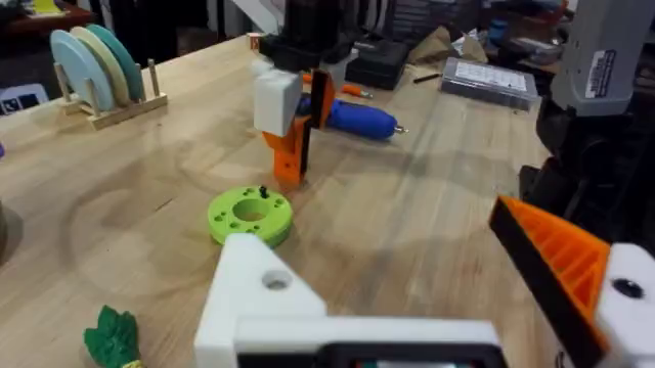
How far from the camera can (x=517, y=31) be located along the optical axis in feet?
4.967

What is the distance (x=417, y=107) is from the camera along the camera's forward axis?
2.376 feet

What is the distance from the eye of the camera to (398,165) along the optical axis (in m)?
0.545

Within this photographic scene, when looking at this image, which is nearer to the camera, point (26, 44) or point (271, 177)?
point (271, 177)

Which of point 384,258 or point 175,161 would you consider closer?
point 384,258

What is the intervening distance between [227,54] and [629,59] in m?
0.751

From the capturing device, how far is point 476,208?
18.93 inches

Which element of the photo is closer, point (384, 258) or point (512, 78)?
point (384, 258)

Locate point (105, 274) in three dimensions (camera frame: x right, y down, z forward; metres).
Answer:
(-0.197, 0.078, 0.335)

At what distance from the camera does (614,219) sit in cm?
38.1

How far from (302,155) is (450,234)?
0.658 ft

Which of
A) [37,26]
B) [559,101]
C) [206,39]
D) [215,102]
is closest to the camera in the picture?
[559,101]

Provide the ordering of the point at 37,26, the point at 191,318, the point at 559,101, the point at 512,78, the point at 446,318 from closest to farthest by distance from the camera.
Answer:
the point at 191,318, the point at 446,318, the point at 559,101, the point at 512,78, the point at 37,26

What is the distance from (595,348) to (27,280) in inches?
15.76

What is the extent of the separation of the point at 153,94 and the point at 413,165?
452mm

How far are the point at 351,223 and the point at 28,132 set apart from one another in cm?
45.6

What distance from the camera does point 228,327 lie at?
0.111 m

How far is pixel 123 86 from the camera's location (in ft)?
1.733

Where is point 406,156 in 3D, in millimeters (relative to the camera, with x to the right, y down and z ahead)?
(125, -47, 568)

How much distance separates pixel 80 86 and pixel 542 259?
590 mm

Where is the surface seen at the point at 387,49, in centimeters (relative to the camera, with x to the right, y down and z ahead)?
(14.0, -30.9, 83.3)

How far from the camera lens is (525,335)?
335 mm

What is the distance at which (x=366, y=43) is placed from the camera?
33.52 inches
